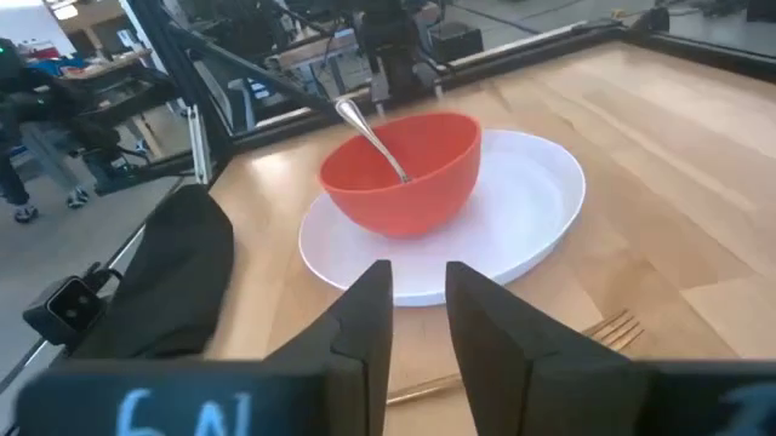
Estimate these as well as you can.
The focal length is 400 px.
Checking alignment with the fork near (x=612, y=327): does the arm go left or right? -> right
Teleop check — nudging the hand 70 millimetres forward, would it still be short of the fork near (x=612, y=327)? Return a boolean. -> true
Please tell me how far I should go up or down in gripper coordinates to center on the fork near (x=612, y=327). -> 90 millimetres down
